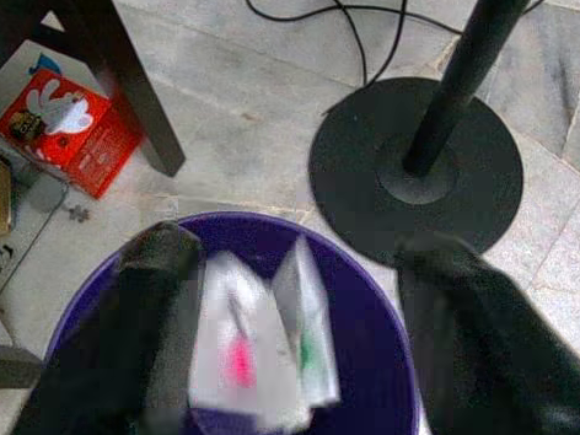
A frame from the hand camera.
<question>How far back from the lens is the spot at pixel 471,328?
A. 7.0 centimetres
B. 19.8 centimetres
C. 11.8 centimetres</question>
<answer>A</answer>
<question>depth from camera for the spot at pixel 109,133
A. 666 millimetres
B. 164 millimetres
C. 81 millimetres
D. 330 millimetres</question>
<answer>A</answer>
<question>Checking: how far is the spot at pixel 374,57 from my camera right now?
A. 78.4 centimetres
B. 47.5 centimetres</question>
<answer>A</answer>
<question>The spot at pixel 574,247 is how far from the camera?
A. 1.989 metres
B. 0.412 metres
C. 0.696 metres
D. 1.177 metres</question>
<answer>C</answer>
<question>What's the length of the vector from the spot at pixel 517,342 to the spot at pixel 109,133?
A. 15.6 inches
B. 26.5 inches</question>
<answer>B</answer>
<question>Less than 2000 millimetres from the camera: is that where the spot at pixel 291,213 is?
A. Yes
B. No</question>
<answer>A</answer>
